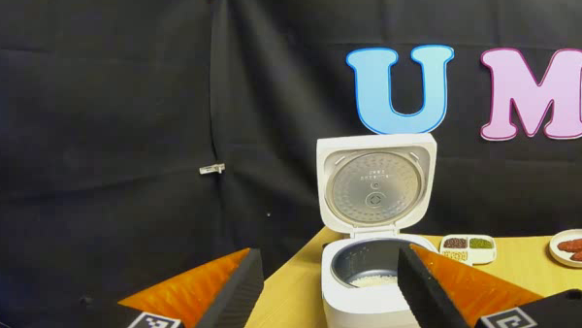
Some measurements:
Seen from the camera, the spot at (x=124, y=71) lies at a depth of 793 mm.
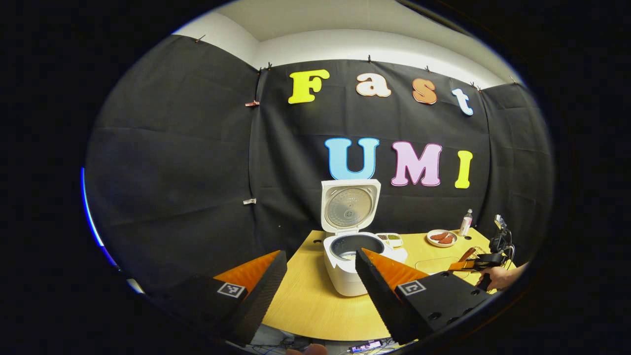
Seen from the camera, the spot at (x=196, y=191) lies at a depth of 615 mm.
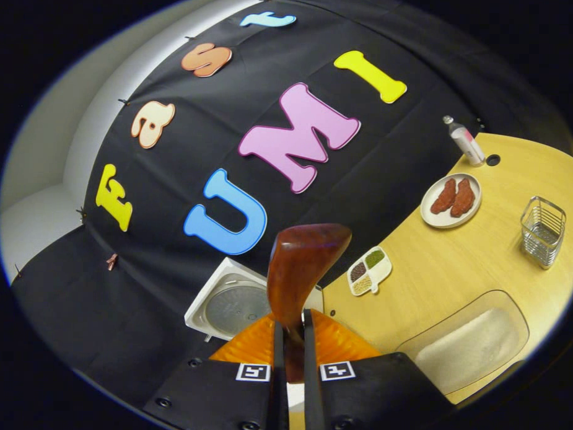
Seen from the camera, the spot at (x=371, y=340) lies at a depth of 360 mm.
